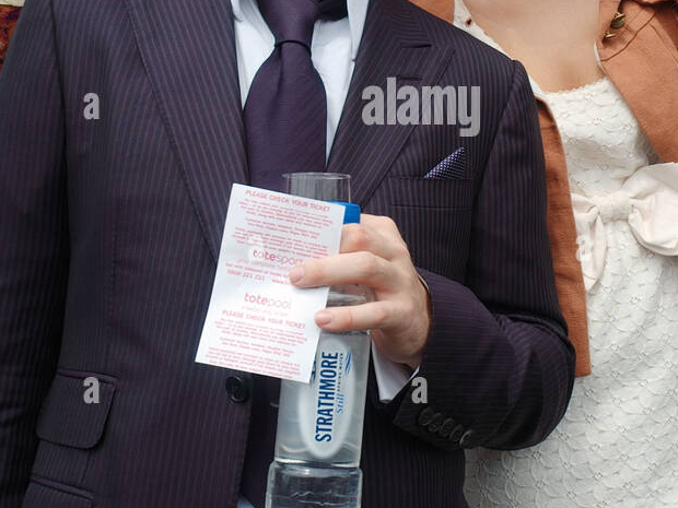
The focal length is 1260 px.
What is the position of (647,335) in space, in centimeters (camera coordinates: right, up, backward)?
(58, -15, -235)

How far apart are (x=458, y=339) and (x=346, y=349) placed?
189 millimetres

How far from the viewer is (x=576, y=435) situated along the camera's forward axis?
2.32 m

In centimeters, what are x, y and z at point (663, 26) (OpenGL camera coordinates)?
(64, 45, -246)

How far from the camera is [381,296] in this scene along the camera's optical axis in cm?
163

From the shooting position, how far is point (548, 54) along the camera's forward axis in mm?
2440

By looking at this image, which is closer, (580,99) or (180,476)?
(180,476)

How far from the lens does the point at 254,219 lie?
1.59m

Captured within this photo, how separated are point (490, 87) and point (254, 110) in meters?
0.41

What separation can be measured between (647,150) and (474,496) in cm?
74

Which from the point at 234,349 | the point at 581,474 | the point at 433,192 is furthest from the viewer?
the point at 581,474

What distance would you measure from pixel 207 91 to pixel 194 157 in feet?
0.38

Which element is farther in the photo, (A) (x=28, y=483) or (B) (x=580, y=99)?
(B) (x=580, y=99)

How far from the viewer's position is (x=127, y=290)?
178 cm

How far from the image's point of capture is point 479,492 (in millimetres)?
2413

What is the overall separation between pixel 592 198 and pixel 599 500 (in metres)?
0.56

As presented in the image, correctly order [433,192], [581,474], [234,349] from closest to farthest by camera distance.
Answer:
[234,349], [433,192], [581,474]

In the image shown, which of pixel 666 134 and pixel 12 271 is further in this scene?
pixel 666 134

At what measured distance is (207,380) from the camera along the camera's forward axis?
1756mm

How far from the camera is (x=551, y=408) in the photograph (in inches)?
76.8

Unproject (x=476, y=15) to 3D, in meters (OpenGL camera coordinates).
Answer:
(0.27, 0.48, -2.49)

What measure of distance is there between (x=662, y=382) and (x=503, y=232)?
564 millimetres

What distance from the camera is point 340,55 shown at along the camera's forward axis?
1.98m
